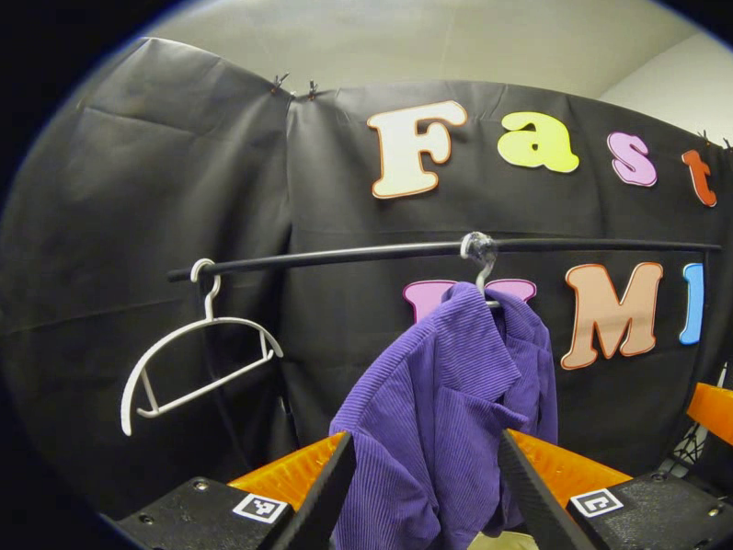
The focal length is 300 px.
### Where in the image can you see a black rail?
(350, 254)

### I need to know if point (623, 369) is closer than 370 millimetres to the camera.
no

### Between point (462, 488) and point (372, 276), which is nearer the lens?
point (462, 488)

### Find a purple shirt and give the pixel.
(442, 425)

